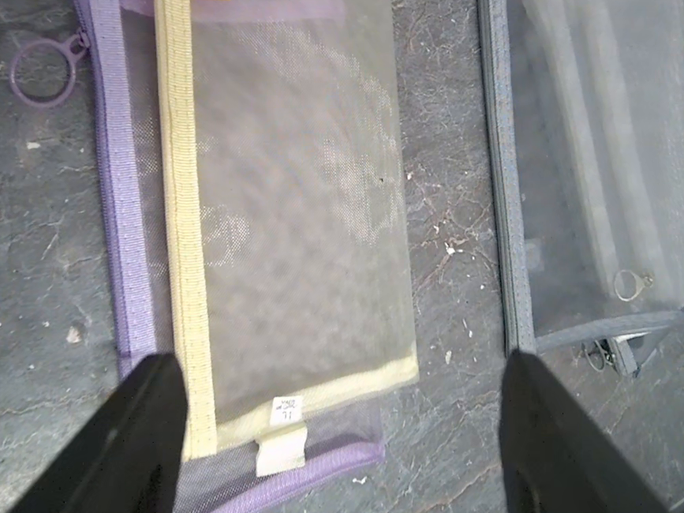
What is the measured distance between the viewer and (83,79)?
0.20 metres

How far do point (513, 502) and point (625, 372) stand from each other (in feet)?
1.06

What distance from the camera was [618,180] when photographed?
0.32 metres

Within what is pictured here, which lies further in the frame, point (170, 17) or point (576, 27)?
point (576, 27)

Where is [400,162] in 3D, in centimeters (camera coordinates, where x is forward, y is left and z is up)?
(27.5, -3.1, 4.7)

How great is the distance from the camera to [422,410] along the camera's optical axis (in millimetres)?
301

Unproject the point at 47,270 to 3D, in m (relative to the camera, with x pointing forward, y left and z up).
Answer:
(0.201, 0.111, -0.004)

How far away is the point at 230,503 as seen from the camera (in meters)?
0.25

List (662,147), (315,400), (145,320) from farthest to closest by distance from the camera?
(662,147) → (315,400) → (145,320)

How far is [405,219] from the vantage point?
0.921ft

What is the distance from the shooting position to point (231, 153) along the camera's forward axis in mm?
231

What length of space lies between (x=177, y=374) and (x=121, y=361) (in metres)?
0.13

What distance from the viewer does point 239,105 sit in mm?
230

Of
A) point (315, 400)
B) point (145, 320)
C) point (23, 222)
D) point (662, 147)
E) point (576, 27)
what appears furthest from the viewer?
point (662, 147)

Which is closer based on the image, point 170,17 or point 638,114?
point 170,17

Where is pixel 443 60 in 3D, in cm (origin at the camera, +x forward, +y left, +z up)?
(28.4, -5.7, 10.3)

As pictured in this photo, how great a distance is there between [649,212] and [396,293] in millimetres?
173

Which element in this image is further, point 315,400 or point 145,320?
point 315,400

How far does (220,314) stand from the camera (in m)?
0.24

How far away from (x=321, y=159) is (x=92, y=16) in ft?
0.37

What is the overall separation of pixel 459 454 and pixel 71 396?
0.677ft

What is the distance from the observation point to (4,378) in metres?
0.20

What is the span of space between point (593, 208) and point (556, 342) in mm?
80
